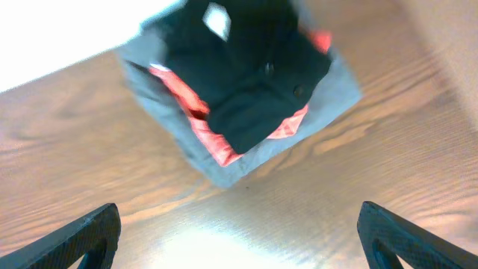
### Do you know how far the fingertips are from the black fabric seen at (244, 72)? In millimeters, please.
roughly 229 mm

